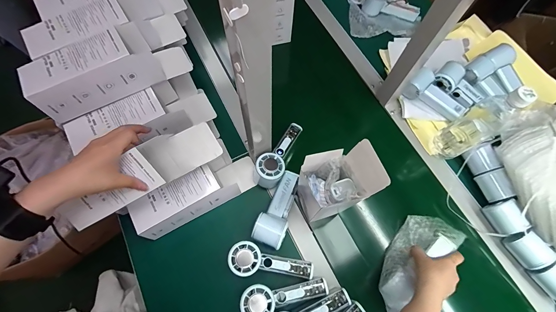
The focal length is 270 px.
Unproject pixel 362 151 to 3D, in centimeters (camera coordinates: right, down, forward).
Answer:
(11.6, -0.7, 36.7)

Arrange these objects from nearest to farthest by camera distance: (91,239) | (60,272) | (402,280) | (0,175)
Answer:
(0,175) → (402,280) → (91,239) → (60,272)

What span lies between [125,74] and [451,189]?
65.8cm

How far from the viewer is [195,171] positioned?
509 millimetres

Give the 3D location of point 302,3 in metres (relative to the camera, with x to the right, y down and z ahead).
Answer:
(0.061, -0.378, 0.662)

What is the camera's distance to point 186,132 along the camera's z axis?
1.477 ft

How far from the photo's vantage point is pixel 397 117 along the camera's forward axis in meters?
0.64

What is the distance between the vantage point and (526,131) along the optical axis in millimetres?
519

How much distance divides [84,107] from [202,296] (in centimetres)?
41.5

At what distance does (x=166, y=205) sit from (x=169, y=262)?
13.7 cm

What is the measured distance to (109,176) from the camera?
1.179 feet

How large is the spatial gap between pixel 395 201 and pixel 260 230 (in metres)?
0.47

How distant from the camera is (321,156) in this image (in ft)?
1.36

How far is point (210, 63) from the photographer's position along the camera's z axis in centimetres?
88.2

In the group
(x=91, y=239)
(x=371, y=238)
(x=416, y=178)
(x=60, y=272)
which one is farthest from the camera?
(x=60, y=272)

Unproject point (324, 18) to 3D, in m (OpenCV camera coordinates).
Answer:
(0.117, -0.347, 0.673)

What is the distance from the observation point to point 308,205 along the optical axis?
54.8cm

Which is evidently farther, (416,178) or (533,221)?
(416,178)

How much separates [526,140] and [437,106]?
6.79 inches

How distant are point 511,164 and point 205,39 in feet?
2.75

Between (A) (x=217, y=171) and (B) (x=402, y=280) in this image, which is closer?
(B) (x=402, y=280)

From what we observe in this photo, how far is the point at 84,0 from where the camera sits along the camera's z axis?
476mm

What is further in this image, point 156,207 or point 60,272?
point 60,272
